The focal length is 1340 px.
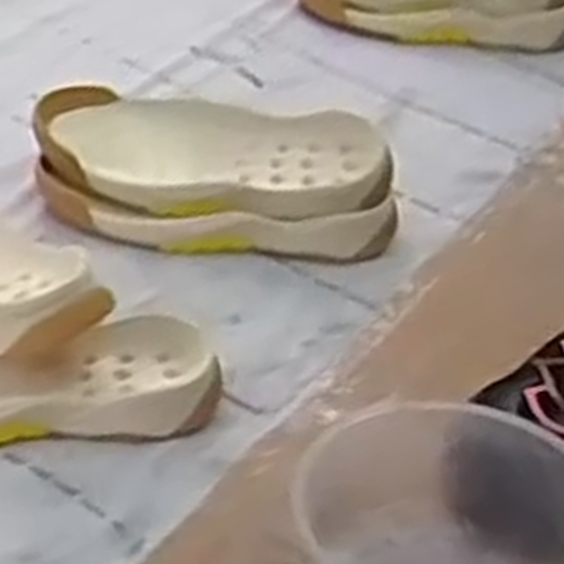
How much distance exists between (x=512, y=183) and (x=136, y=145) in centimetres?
25.9

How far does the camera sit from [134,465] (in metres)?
0.713

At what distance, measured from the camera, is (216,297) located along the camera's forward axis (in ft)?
2.807

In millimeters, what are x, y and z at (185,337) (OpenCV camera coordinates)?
(-55, 32, 763)

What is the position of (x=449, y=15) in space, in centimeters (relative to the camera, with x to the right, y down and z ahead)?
(14.0, -22.3, 116.6)

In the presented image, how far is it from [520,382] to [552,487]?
0.283 ft

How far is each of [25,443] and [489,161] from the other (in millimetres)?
475

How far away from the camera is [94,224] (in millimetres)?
882

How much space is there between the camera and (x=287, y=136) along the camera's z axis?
36.46 inches

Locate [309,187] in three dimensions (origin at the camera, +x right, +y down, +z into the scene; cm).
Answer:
(1.8, -6.1, 89.6)

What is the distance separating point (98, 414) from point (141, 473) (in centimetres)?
4.2

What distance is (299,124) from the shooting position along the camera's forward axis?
3.045 ft

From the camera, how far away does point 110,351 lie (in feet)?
2.523

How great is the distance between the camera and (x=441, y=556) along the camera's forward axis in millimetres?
621

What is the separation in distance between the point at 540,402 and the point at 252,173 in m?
0.325

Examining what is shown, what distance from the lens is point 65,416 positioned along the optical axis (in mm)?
725

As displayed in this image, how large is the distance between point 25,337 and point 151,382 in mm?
76

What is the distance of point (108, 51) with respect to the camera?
1092mm
